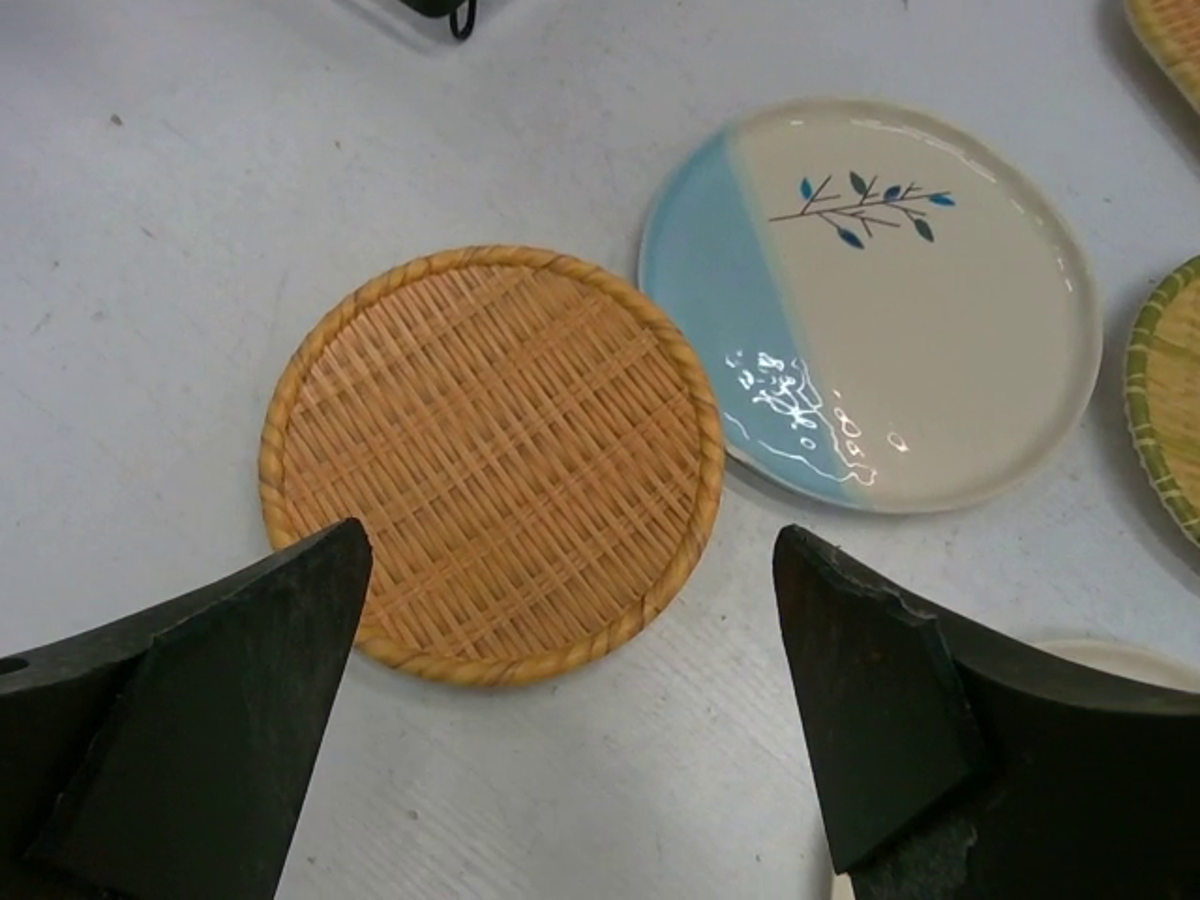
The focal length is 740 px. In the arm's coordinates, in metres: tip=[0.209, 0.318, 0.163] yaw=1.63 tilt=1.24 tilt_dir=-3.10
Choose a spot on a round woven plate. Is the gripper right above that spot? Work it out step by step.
Round woven plate: pixel (494, 404)
Going straight down, the gripper lands at: (572, 625)
Gap right in the image ≈ -0.034 m
Gap up in the image ≈ 0.089 m
Image right, in the arm's axes = (cos(yaw), sin(yaw)) = (cos(1.63), sin(1.63)) = (-0.059, 0.998)
Image up, in the arm's axes = (-sin(yaw), cos(yaw)) = (-0.998, -0.059)
Move = gap right * image right + gap up * image up = -0.034 * (-0.059, 0.998) + 0.089 * (-0.998, -0.059) = (-0.087, -0.039) m
New position = tip + move = (0.209, 0.318) + (-0.087, -0.039) = (0.122, 0.279) m
Length of the move = sqrt((-0.087)^2 + (-0.039)^2) = 0.095 m
Lined up (within 0.02 m)? 0.095 >= 0.02, so no
